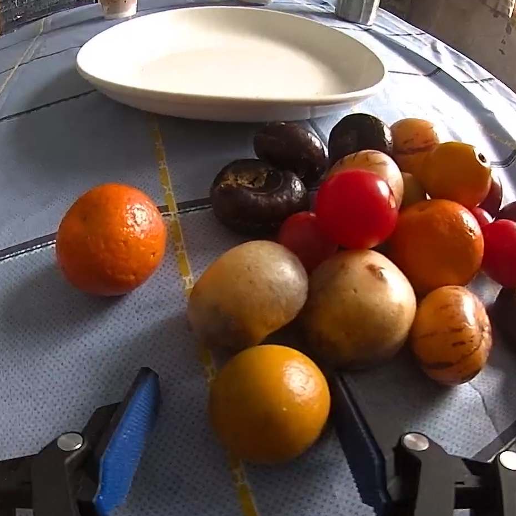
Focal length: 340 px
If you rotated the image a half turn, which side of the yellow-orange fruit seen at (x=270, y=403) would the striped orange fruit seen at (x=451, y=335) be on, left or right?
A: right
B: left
B

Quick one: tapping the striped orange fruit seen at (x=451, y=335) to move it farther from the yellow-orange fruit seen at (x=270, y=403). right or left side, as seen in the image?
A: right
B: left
B

